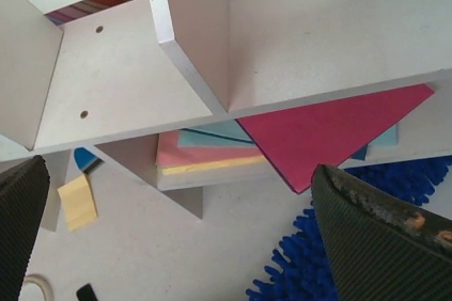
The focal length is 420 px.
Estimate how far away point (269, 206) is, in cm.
52.0
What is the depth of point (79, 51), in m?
0.413
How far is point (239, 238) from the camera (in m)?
0.517
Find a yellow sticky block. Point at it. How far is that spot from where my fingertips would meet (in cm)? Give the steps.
Where the fingertips would meet: at (179, 170), depth ≈ 14.9 cm
Yellow sticky block: at (79, 207), depth ≈ 64.2 cm
Ahead = object depth - fingertip depth = 64.2 - 14.9 = 49.3 cm
Right of the fingertips ≈ -15.7 cm
Down from the fingertips ≈ 11.4 cm
Straight-line distance = √(ahead² + right² + down²) = √(49.3² + (-15.7)² + 11.4²) = 53.0 cm
